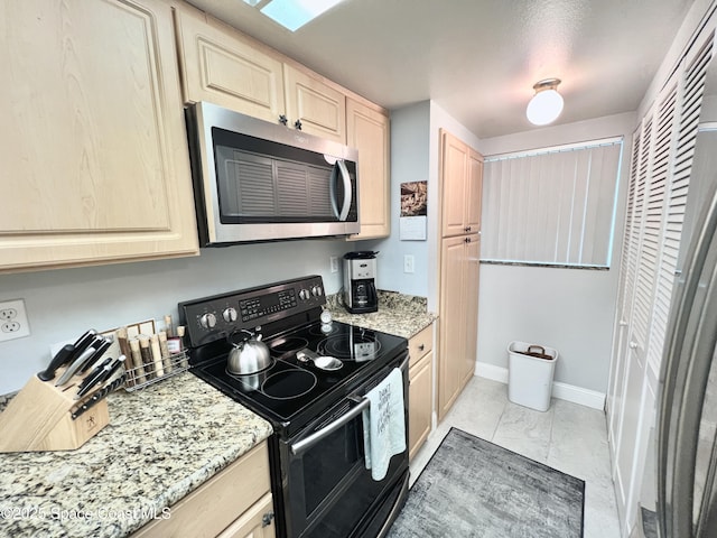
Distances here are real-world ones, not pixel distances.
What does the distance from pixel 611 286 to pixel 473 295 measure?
966 mm

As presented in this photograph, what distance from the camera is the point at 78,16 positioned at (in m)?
0.78

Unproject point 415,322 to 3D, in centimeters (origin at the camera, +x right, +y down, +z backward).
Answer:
(34, 32, -180)

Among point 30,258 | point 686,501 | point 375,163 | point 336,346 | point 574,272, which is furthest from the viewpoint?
point 574,272

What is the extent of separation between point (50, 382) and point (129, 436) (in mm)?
246

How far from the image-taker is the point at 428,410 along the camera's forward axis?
196 cm

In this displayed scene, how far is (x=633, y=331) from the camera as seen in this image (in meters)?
1.47

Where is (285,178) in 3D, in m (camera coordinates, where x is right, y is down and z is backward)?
(-0.30, -0.37, -1.24)

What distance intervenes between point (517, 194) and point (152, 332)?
2675 millimetres

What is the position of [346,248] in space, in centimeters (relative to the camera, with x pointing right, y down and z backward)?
(-9, -15, -217)

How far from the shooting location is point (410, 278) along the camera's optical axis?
78.9 inches

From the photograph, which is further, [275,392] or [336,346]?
[336,346]

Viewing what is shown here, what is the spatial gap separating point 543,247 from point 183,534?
8.94 ft

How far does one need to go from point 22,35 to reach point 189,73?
38 centimetres

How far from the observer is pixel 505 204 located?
2.58m

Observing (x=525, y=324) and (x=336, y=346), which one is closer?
(x=336, y=346)

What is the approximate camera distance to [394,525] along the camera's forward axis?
4.98 ft

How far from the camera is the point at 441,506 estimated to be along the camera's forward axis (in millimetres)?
1611

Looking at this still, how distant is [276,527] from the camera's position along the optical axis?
94cm

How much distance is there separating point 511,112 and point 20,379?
9.00 ft

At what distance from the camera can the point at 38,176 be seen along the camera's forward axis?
0.74 meters

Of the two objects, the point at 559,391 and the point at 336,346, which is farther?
the point at 559,391

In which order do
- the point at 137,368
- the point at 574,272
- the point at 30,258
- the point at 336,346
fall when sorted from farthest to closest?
the point at 574,272, the point at 336,346, the point at 137,368, the point at 30,258
